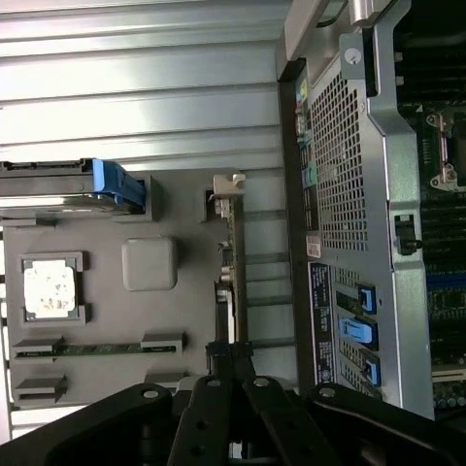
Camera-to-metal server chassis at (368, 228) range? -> 8.3 inches.
